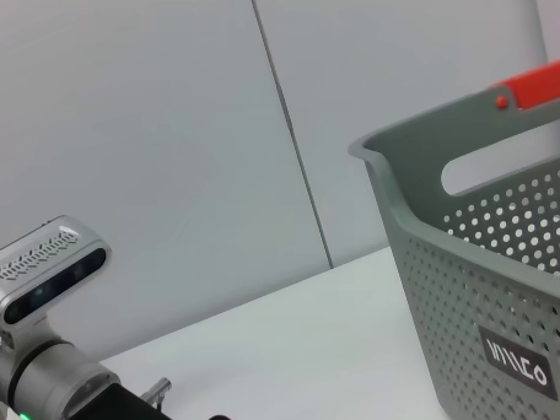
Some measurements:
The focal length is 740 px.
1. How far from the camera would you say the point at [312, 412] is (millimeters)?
About 575 mm from the camera.
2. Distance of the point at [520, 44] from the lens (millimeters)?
Around 879 mm.
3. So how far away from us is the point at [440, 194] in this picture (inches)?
I'd say 20.7 in.
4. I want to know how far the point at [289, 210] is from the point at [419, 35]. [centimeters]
It comes to 24.4 cm.
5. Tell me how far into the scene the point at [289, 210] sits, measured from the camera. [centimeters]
The camera is 84.5 cm from the point at [289, 210].
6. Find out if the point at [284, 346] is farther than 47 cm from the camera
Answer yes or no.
yes
